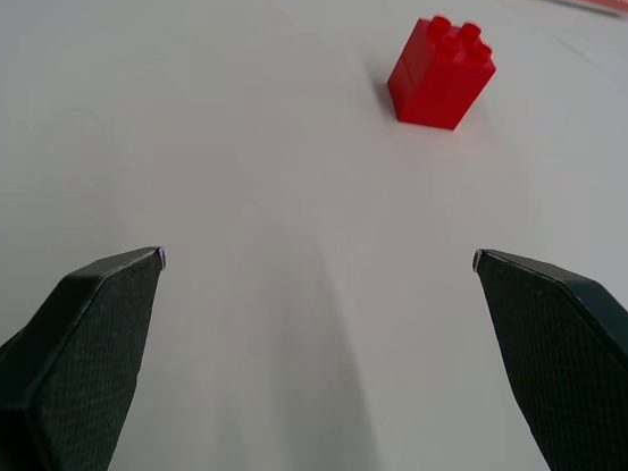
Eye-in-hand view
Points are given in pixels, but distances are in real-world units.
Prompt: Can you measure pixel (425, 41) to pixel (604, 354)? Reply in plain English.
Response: Going straight from pixel (425, 41) to pixel (604, 354) covers 17.3 cm.

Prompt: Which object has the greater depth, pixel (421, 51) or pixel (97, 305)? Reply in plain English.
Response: Checking pixel (421, 51) against pixel (97, 305), the farther from the camera turns out to be pixel (421, 51).

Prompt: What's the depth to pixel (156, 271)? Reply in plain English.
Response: The distance between the lens and pixel (156, 271) is 9.5 cm.

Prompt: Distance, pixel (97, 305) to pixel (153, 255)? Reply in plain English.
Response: Pixel (153, 255) lies at a distance from pixel (97, 305) of about 2.7 cm.

